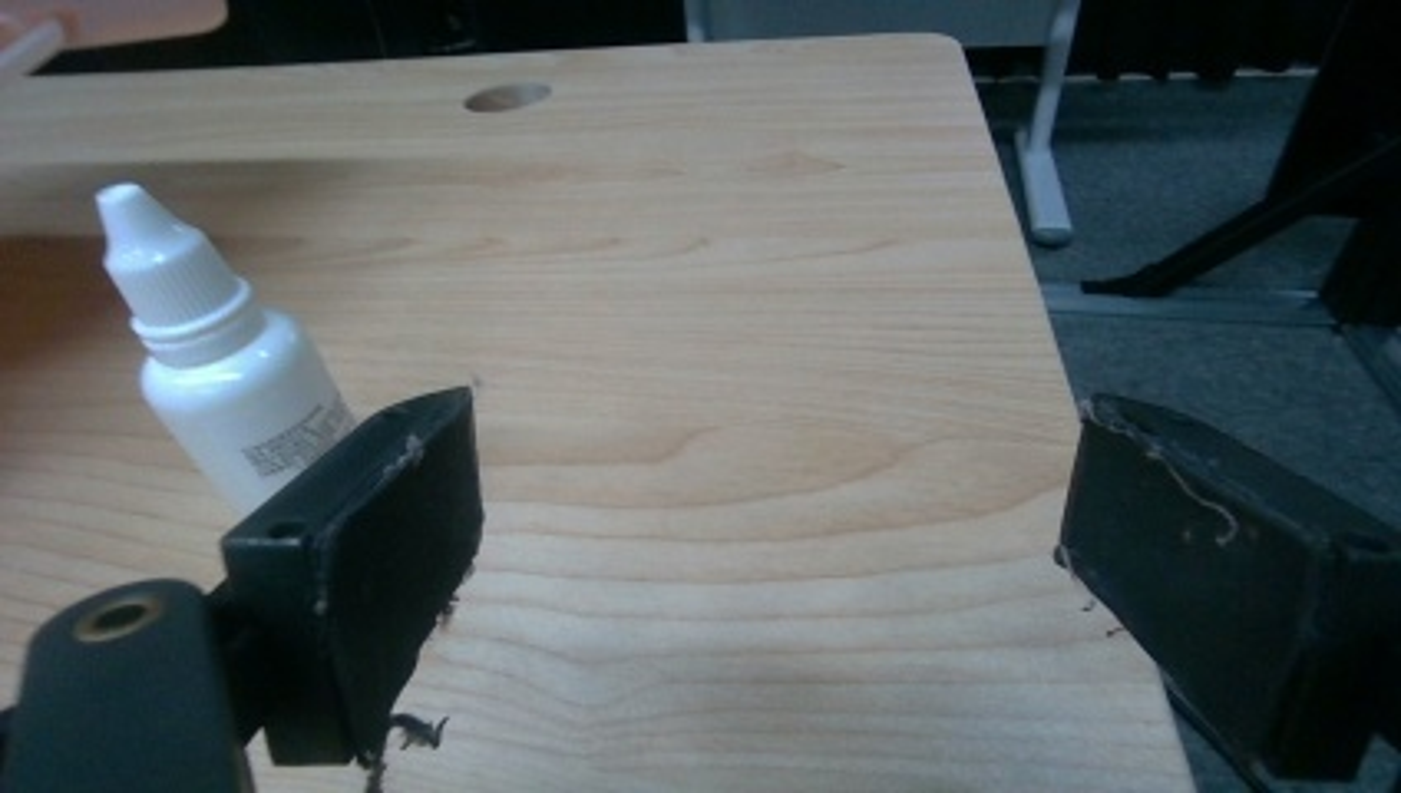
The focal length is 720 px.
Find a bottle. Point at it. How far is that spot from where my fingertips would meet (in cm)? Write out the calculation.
Where the fingertips would meet: pixel (756, 437), depth ≈ 11.2 cm
Bottle: pixel (223, 368), depth ≈ 13.7 cm
Forward = object depth − fingertip depth = 13.7 − 11.2 = 2.5 cm
Right of the fingertips ≈ -10.0 cm
Down from the fingertips ≈ -1.2 cm
Straight-line distance = √(forward² + right² + down²) = √(2.5² + (-10.0)² + (-1.2)²) = 10.4 cm
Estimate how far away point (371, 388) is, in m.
0.211
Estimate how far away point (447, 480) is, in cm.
8.5
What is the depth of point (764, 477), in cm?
17.2
